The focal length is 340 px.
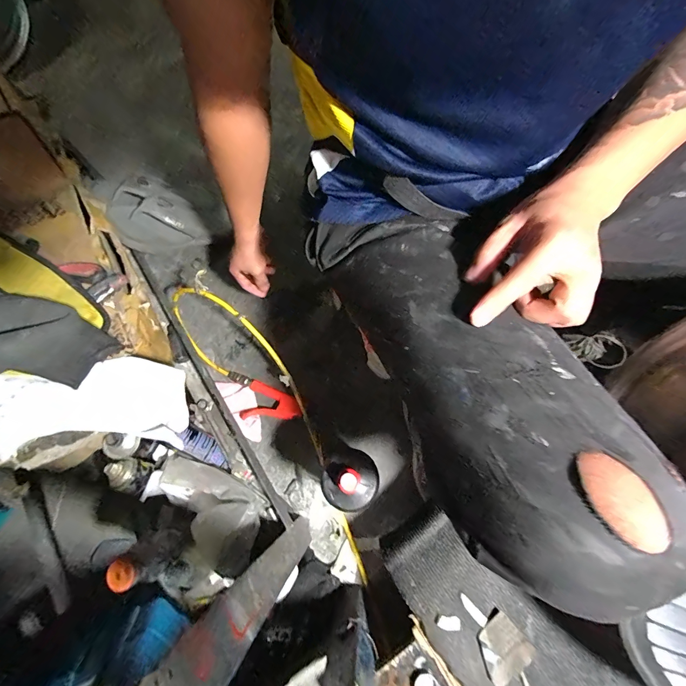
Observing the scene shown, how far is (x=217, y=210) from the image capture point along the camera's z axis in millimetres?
922

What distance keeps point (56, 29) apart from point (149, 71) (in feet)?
1.532

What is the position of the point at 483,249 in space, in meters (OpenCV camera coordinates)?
(0.118, -0.078, 0.284)

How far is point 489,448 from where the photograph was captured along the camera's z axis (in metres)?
0.227

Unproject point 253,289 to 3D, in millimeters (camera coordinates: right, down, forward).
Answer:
(-185, -110, 699)

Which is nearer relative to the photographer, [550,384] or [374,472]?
[550,384]

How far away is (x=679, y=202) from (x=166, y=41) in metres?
1.489

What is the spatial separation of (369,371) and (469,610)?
0.441 metres

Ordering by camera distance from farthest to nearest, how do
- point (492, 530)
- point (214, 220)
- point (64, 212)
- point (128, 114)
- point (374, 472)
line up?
point (128, 114), point (214, 220), point (64, 212), point (374, 472), point (492, 530)

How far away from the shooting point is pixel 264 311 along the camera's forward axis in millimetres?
806

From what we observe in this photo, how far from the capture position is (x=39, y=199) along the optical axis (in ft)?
1.728

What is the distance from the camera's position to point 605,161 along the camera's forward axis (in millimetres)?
287

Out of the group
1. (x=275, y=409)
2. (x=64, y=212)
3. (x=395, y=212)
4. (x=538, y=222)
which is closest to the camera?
(x=538, y=222)

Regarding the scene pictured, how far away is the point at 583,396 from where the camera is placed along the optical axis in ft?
0.725

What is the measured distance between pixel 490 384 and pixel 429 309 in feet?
0.269

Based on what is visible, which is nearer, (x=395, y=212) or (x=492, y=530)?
(x=492, y=530)

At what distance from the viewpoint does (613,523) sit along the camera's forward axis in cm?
17.9

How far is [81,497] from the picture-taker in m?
0.719

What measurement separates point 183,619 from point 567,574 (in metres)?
0.488

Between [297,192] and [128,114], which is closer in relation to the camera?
[297,192]

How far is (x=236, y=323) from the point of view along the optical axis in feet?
2.670

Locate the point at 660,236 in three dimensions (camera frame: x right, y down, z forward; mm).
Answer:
(340, -113, 363)

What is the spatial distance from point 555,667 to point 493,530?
1.250 ft
